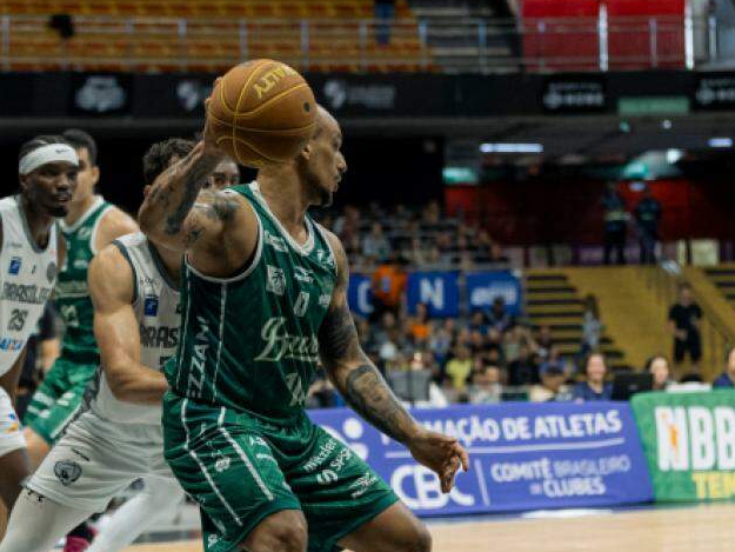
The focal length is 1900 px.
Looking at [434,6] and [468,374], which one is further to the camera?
[434,6]

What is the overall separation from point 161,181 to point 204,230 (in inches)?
7.4

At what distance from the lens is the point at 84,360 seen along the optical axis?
9026 mm

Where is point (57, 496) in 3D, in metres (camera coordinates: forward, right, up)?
(6.78, -1.11, -0.79)

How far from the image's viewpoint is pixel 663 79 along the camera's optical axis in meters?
32.4

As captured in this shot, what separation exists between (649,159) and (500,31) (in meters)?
11.7

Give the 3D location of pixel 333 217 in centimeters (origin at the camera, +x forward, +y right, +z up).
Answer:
(3447, -62, 106)

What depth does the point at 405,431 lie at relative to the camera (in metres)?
5.78

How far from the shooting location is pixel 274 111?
17.7ft

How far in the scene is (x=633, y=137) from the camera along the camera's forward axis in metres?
38.2

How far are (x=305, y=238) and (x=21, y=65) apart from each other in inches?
987

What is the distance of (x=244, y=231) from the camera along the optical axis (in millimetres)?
5563

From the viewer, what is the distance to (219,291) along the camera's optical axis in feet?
18.5

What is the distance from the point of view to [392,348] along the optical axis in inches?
1000

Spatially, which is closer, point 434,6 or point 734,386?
point 734,386

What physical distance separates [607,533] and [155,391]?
28.4 feet

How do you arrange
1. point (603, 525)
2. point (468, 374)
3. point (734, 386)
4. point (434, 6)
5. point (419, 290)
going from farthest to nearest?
point (434, 6) > point (419, 290) > point (468, 374) > point (734, 386) > point (603, 525)

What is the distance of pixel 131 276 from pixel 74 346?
164cm

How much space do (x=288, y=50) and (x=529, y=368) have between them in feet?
32.4

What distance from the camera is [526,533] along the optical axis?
598 inches

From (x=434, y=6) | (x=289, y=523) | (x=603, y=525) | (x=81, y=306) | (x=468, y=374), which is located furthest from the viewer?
(x=434, y=6)

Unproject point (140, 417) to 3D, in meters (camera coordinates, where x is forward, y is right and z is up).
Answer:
(7.19, -0.86, -0.54)
